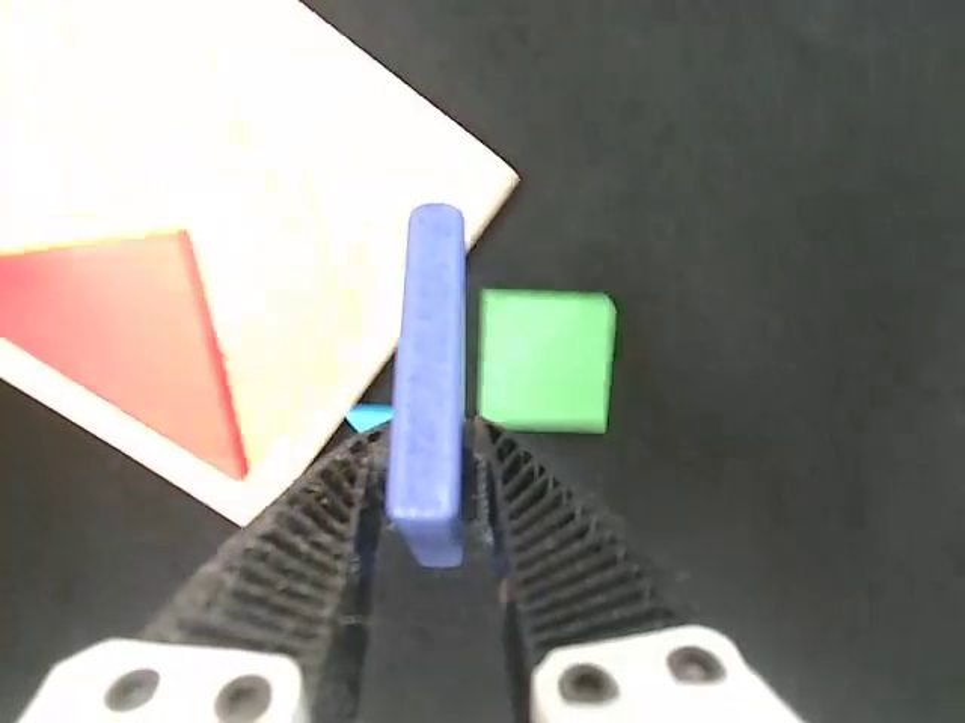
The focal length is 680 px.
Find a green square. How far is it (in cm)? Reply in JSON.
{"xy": [546, 360], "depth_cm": 19.1}
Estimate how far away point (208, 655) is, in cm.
7.6
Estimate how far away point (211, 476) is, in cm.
18.8
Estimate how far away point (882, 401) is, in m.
0.22
